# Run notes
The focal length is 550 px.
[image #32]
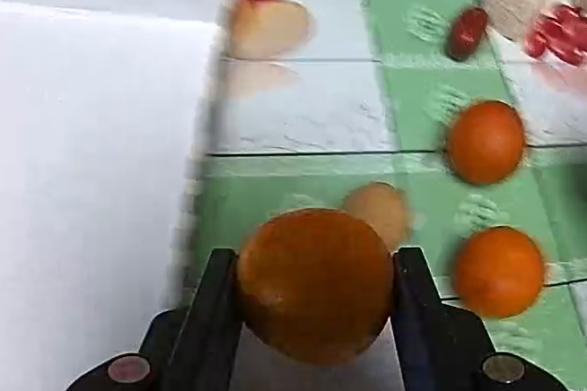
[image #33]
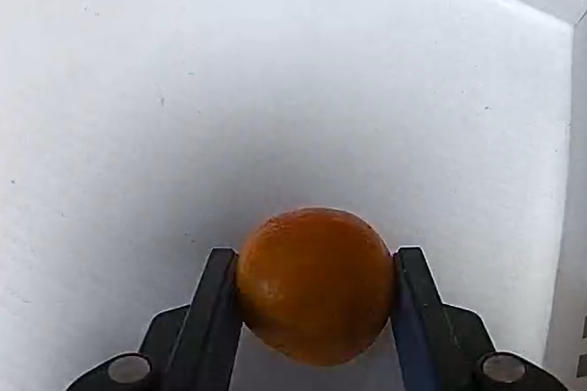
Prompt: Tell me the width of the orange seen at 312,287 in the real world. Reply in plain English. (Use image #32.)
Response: Around 1.2 in across.

